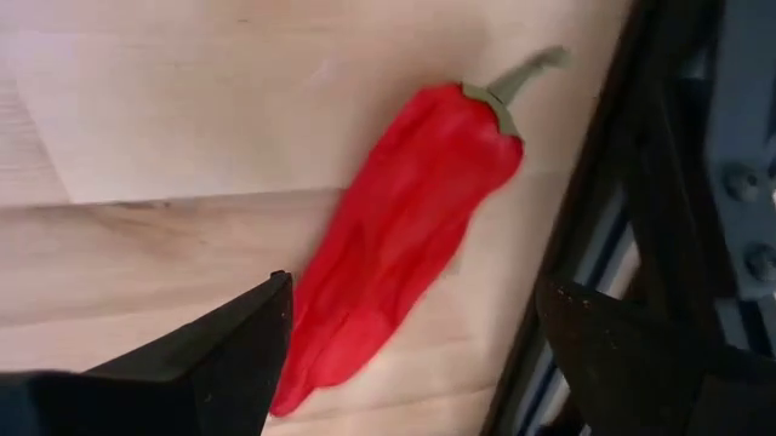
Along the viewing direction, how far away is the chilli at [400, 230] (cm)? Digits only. 10.9
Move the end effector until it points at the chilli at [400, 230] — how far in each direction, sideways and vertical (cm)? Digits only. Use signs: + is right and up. (-0.6, 1.5)
